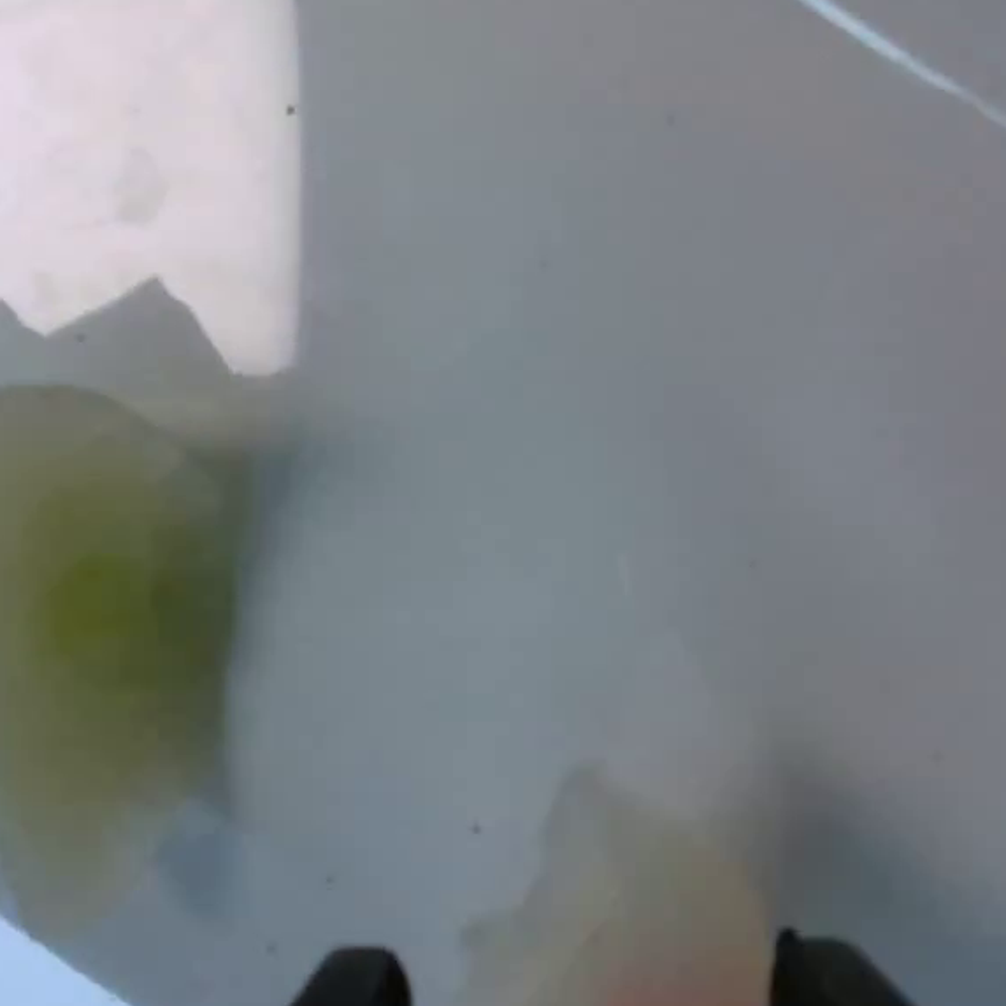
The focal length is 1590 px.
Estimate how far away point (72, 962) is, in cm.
19.2
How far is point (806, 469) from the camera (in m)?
0.160
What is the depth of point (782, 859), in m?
0.170
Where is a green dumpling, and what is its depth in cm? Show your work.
Pixel: (74, 624)
Endpoints: (39, 387), (144, 856)
Size in the image = sqrt((144 - 39)^2 + (856 - 387)^2) = 481 px
Real size ≈ 5.5 cm
Distance = focal length * real size / size in the image = 1590 * 5.5 / 481 = 18.2 cm
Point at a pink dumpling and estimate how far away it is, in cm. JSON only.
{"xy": [625, 975], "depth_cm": 17.6}
